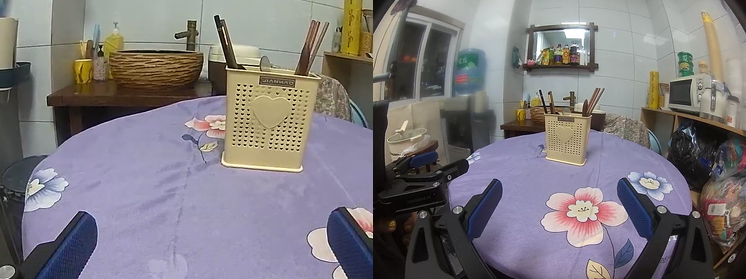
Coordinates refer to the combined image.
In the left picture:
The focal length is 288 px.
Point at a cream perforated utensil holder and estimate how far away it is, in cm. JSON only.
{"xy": [268, 118], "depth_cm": 42.1}
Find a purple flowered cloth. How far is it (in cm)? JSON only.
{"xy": [211, 237], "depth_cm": 28.6}
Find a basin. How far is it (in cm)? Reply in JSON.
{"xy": [155, 66], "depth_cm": 96.9}
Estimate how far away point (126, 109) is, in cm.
106.0
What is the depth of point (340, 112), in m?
1.081
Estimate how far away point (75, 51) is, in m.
1.190
